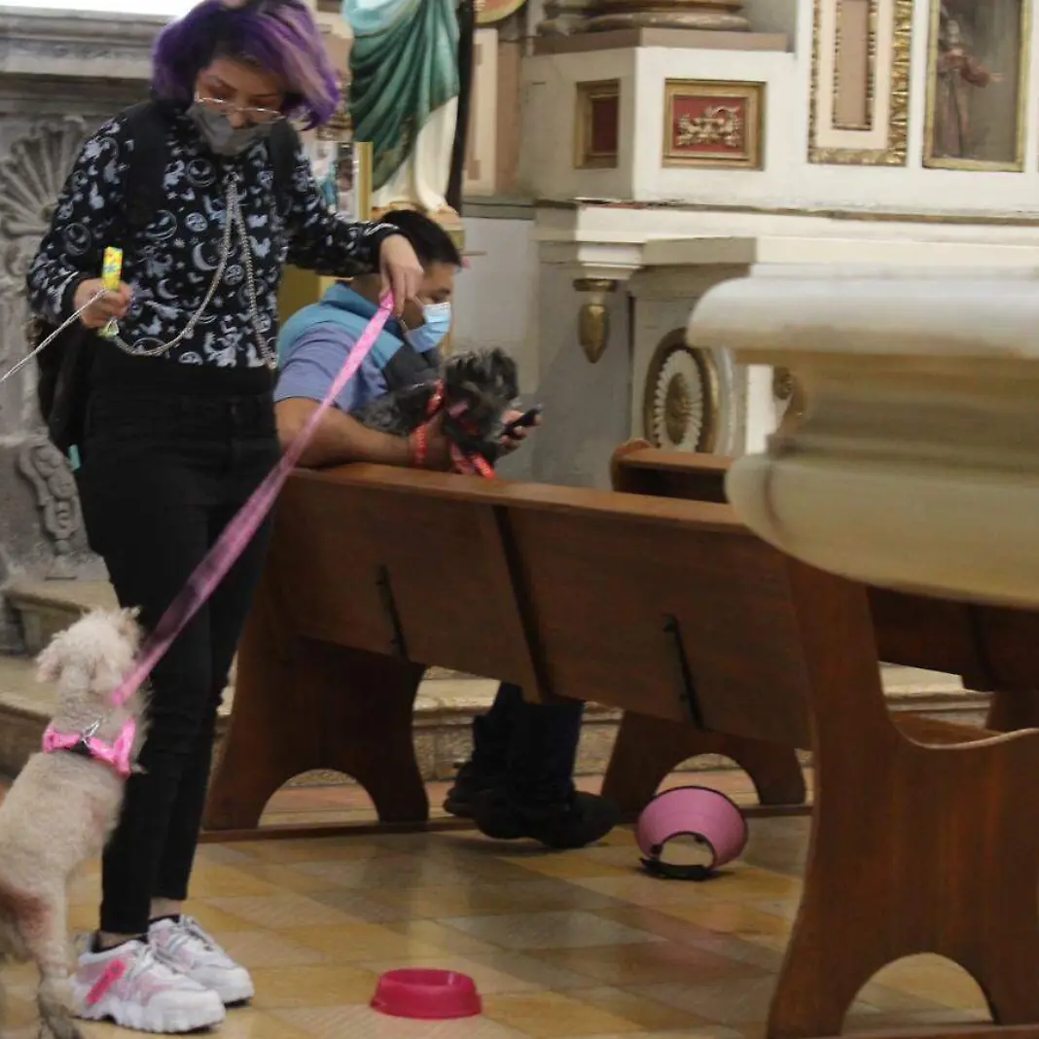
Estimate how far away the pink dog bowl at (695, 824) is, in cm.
569.9
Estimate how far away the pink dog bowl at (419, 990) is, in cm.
440.2
